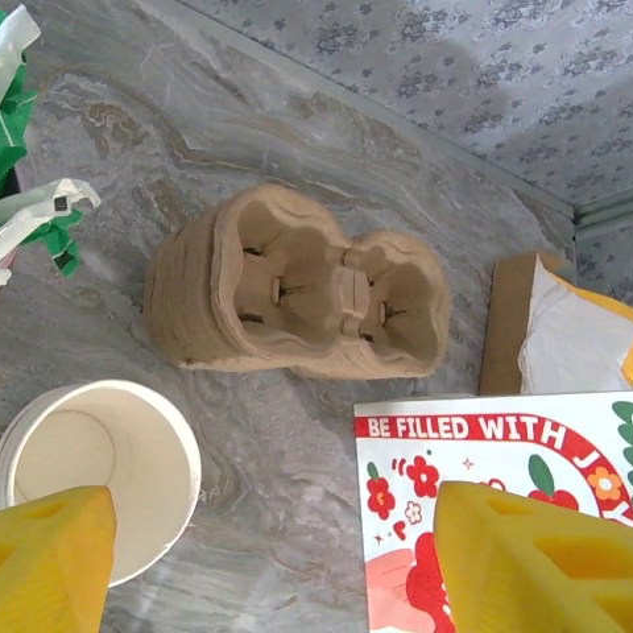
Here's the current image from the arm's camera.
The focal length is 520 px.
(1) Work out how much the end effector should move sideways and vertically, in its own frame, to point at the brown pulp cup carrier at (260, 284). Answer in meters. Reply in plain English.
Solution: The alignment correction needed for the brown pulp cup carrier at (260, 284) in the gripper's own frame is 0.007 meters to the left and 0.060 meters down.
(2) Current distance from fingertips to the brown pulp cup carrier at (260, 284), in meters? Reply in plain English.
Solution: Distance from the claw tips to the brown pulp cup carrier at (260, 284) is estimated at 0.266 meters.
